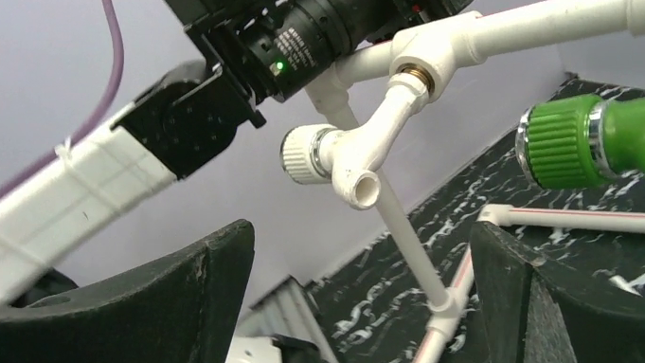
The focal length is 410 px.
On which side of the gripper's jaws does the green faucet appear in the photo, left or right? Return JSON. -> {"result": "right"}
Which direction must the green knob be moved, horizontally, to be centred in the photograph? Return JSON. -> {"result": "left"}
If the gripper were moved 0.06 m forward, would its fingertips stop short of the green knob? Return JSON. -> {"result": false}
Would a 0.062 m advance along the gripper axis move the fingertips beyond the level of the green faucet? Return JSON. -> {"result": true}
